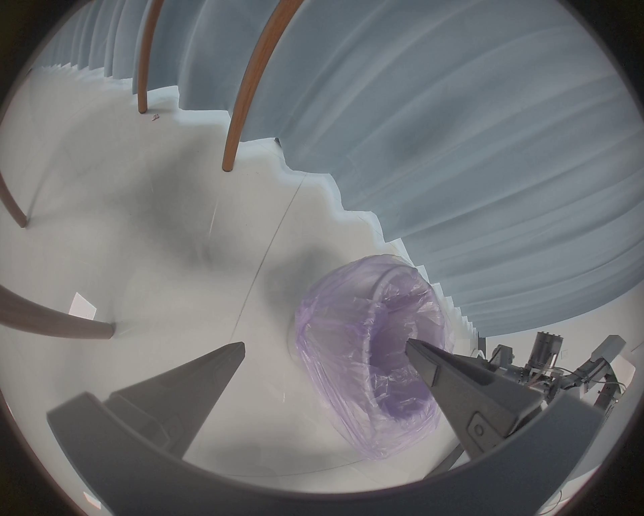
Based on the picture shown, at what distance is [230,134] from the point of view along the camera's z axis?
27.9 centimetres

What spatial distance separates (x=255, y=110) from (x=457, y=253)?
0.774 m

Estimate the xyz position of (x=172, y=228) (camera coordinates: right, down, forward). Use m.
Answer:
(-0.285, -0.057, 0.265)

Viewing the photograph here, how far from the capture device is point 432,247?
1.972 feet

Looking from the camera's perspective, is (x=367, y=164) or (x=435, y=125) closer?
(x=435, y=125)

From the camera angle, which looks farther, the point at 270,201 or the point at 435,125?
the point at 270,201

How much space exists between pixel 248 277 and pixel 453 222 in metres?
0.636

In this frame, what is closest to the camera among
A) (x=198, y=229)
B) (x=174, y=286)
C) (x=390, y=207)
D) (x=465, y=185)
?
(x=174, y=286)

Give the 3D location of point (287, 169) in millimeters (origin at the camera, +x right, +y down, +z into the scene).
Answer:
(-106, -271, 489)

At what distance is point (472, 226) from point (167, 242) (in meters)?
0.825

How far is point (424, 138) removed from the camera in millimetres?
289

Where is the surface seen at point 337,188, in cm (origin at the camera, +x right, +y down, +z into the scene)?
(5.5, -24.2, 57.5)

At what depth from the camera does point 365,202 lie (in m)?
0.505

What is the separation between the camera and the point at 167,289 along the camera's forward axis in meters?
0.239

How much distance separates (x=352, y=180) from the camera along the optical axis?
45.5 cm

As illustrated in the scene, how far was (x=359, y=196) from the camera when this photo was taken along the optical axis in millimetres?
461

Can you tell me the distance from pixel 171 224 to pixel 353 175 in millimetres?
445

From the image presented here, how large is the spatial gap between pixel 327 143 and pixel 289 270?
31.9 centimetres

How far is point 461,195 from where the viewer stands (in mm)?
381

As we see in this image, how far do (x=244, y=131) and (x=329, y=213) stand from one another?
1.092ft

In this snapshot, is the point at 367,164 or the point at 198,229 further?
the point at 367,164

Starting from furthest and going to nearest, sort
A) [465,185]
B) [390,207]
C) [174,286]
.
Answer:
1. [390,207]
2. [465,185]
3. [174,286]

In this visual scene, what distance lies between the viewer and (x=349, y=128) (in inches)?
13.31
